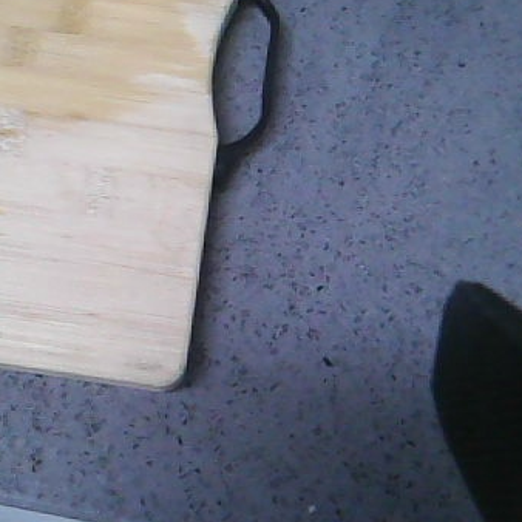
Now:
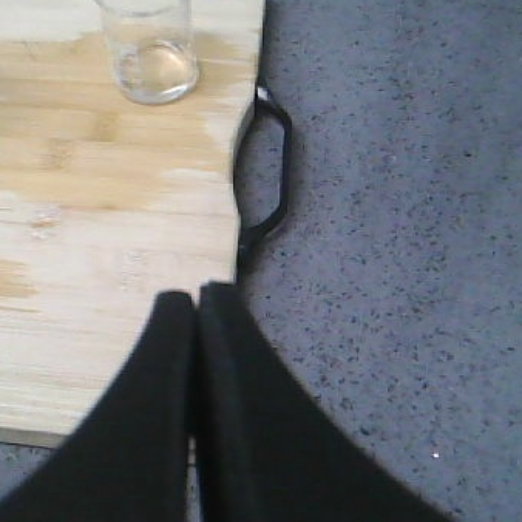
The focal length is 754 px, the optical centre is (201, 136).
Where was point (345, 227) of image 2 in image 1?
[326, 144]
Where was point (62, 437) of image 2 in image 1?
[29, 370]
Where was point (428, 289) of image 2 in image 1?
[404, 216]
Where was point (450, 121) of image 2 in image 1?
[447, 23]
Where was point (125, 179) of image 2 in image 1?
[95, 82]
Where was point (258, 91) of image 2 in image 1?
out of view
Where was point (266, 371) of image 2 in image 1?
on the gripper
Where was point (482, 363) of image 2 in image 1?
hidden
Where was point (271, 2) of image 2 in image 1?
out of view
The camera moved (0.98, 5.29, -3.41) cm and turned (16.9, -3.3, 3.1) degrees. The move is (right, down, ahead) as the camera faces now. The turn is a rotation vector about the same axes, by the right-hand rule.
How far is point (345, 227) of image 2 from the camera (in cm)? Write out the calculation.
In image 1: (326, 144)
Lens distortion: small
Without the rotation = (326, 144) rotated by (-16.9, 3.3, -3.1) degrees = (385, 367)
Parallax in y = 367 − 227 = 140 px
Pixels from centre = 367 − 136 = 231 px
Depth = (focal length × move down − pixels from centre × move ahead) ÷ parallax = (754 × 5.29 − 231 × (-3.41)) ÷ 140 = (3988.66 − (-787.71)) ÷ 140 = 4776.37 ÷ 140 = 34.1 cm
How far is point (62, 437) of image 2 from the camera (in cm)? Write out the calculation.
In image 1: (29, 370)
Lens distortion: small
Without the rotation = (29, 370) rotated by (-16.9, 3.3, -3.1) degrees = (73, 652)
Parallax in y = 652 − 437 = 215 px
Pixels from centre = 652 − 136 = 516 px
Depth = (focal length × move down − pixels from centre × move ahead) ÷ parallax = (754 × 5.29 − 516 × (-3.41)) ÷ 215 = (3988.66 − (-1759.56)) ÷ 215 = 5748.22 ÷ 215 = 26.7 cm
